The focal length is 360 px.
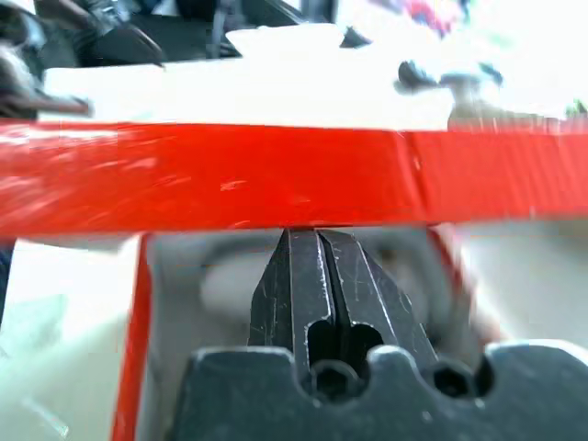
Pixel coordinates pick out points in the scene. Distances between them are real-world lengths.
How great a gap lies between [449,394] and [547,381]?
0.52 inches

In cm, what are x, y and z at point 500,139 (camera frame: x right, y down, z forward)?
(6.3, -2.4, 10.7)

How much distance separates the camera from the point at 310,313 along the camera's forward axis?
0.061 meters

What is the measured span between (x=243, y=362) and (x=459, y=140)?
8.8 cm

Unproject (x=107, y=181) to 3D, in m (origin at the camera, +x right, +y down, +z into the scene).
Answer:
(-0.043, -0.009, 0.085)

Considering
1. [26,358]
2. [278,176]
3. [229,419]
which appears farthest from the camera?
[26,358]

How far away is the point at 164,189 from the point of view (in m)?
0.086

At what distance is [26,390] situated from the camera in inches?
8.52

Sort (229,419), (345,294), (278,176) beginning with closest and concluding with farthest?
(229,419), (345,294), (278,176)

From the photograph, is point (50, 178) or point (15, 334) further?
point (15, 334)

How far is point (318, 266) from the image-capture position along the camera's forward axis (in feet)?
0.234

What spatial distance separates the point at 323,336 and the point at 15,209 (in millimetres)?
76

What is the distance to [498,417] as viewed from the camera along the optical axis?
0.150ft

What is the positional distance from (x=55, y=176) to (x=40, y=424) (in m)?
0.193

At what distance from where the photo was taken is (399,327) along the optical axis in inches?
2.38

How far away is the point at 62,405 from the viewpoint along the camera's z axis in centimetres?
21.1

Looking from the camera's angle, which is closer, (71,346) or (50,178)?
(50,178)

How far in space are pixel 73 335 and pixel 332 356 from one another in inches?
9.53

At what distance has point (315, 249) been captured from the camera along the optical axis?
77 mm

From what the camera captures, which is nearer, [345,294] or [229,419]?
[229,419]

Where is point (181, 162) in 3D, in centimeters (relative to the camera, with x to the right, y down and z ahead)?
(-2.6, -1.4, 8.8)

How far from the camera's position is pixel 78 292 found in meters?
0.268

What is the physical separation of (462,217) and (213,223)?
0.219 ft
